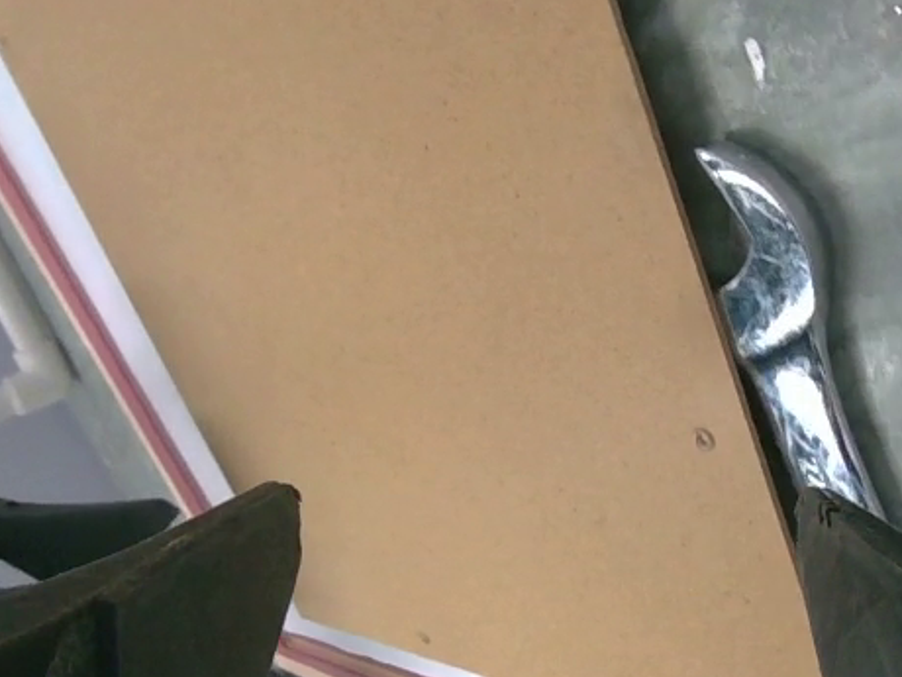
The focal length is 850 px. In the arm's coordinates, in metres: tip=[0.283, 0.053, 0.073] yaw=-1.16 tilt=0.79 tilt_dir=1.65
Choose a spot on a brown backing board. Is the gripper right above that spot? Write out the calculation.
Brown backing board: pixel (338, 106)
Spot straight below the gripper: (727, 375)
Gap right in the image ≈ -0.122 m
Gap up in the image ≈ 0.032 m
Image right, in the arm's axes = (cos(yaw), sin(yaw)) = (cos(-1.16), sin(-1.16)) = (0.399, -0.917)
Image up, in the arm's axes = (-sin(yaw), cos(yaw)) = (0.917, 0.399)
Move = gap right × image right + gap up × image up = -0.122 × (0.399, -0.917) + 0.032 × (0.917, 0.399) = (-0.019, 0.125) m
Goal = tip + move = (0.283, 0.053) + (-0.019, 0.125) = (0.264, 0.178) m
Distance to move = √((-0.019)² + 0.125²) = 0.126 m
Lined up (within 0.02 m)? 0.126 ≥ 0.02, so no
